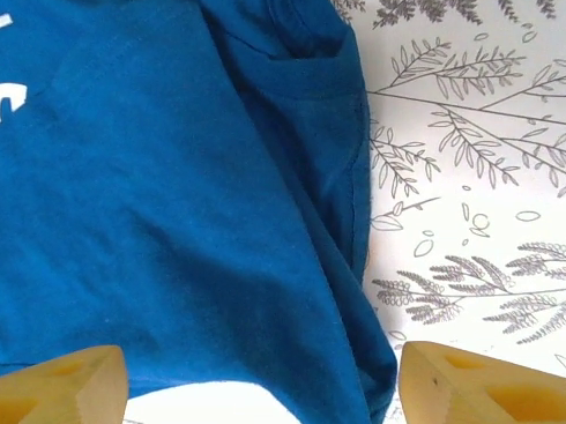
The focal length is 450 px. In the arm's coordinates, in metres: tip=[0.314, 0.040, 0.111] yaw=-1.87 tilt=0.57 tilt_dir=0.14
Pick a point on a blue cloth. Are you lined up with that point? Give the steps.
Blue cloth: at (168, 209)
Where the gripper would land: (316, 301)
Offset right in the picture ≈ -0.062 m
Offset up in the picture ≈ 0.035 m
Picture right, in the arm's axes = (cos(yaw), sin(yaw)) = (cos(-1.87), sin(-1.87)) = (-0.295, -0.956)
Picture up, in the arm's axes = (-sin(yaw), cos(yaw)) = (0.956, -0.295)
Move = offset right × picture right + offset up × picture up = -0.062 × (-0.295, -0.956) + 0.035 × (0.956, -0.295) = (0.052, 0.049) m
Goal = tip + move = (0.314, 0.040) + (0.052, 0.049) = (0.366, 0.089) m
Distance to move = √(0.052² + 0.049²) = 0.071 m
Lined up (within 0.02 m)? 0.071 ≥ 0.02, so no
